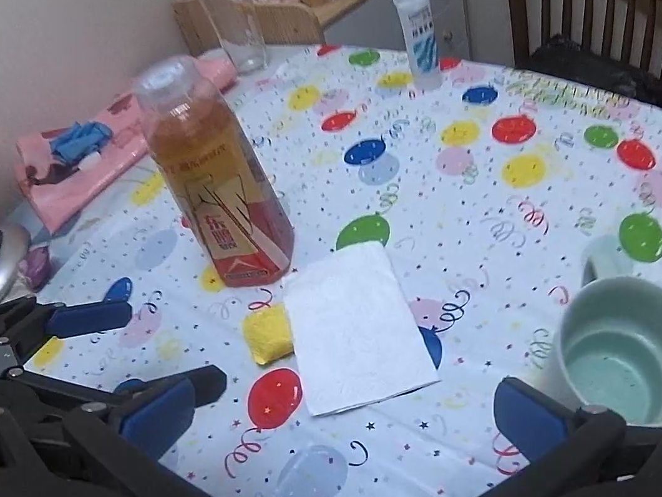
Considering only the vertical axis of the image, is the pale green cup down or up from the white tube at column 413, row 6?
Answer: down
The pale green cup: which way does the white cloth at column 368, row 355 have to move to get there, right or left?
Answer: right
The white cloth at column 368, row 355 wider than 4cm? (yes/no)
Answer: Yes.
